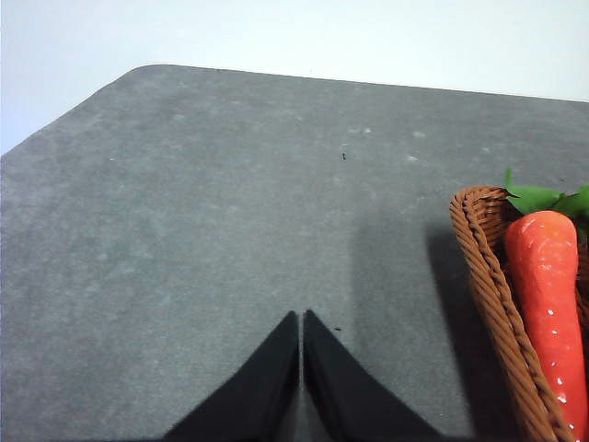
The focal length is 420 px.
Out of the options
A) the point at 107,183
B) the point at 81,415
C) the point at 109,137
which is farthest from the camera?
the point at 109,137

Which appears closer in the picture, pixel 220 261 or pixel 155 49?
pixel 220 261

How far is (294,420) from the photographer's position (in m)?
0.112

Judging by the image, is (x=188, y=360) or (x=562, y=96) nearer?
(x=188, y=360)

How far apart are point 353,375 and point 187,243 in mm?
265

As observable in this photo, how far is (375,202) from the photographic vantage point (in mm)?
403

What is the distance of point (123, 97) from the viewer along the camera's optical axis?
587mm

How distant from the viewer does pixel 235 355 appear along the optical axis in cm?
24.9

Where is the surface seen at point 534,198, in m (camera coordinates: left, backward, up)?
(-0.157, -0.290, 0.015)

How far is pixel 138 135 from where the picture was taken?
48.3cm

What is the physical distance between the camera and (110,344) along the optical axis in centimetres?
25.0

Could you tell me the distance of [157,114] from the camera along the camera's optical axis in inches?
21.20

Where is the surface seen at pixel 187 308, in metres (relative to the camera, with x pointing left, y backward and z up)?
(0.079, -0.277, -0.058)

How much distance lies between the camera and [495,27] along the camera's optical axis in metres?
0.653

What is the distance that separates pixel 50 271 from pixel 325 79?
21.54 inches

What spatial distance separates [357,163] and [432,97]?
0.288 m

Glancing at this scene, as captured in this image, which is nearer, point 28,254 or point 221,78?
point 28,254

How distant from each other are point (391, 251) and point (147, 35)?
579 mm

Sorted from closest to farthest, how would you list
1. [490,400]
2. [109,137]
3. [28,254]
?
[490,400] < [28,254] < [109,137]

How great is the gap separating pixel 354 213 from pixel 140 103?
0.359 m

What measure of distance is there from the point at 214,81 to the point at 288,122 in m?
0.199

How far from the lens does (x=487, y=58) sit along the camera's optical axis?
682 millimetres

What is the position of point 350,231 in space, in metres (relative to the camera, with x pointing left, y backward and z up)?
(-0.038, -0.361, -0.010)
